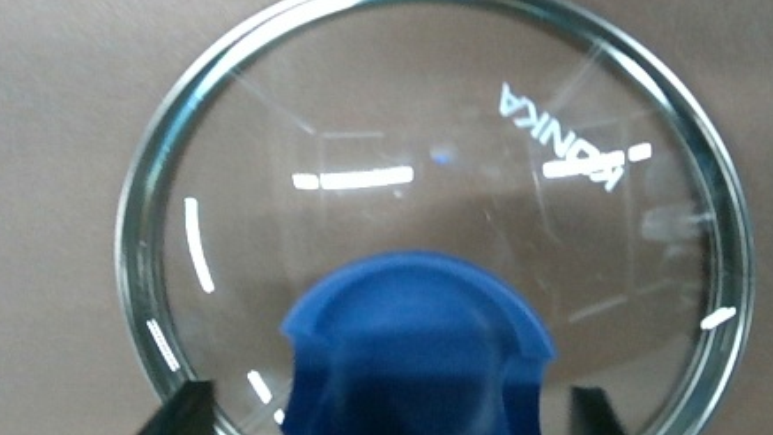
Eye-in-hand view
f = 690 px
would 44 mm of forward travel leave the gripper short of the lid at <427, 202>
[A] Yes
[B] No
[B]
Sideways distance, fingertips to the lid at <427, 202>?
8 mm right.
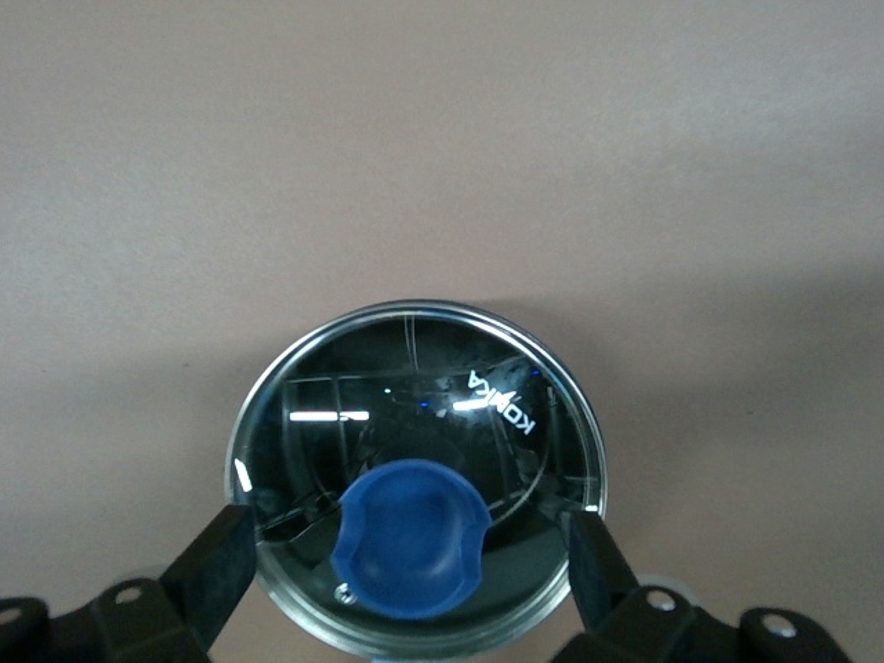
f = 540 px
would 40 mm of forward travel leave the gripper short of the lid at <439, 383>
[A] No
[B] Yes
[B]
Sideways distance, fingertips to the lid at <439, 383>?
7 mm right.
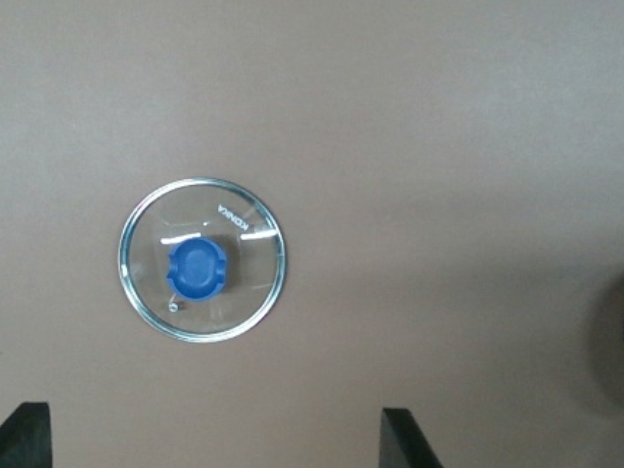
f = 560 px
would 600 mm of forward travel leave the gripper short of the lid at <204, 247>
[A] No
[B] Yes
[A]
Sideways distance, fingertips to the lid at <204, 247>?
[A] 35 mm right
[B] 35 mm left
[B]
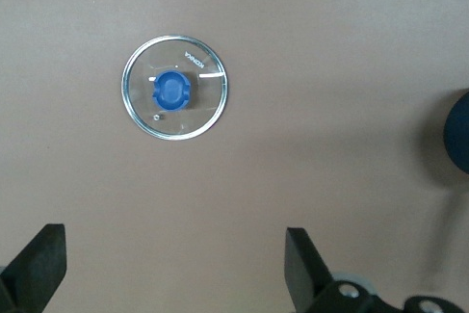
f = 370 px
would 700 mm of forward travel leave the gripper short of the lid at <173, 80>
[A] Yes
[B] No
[B]
Sideways distance, fingertips to the lid at <173, 80>?
[A] 29 mm left
[B] 29 mm right
[A]
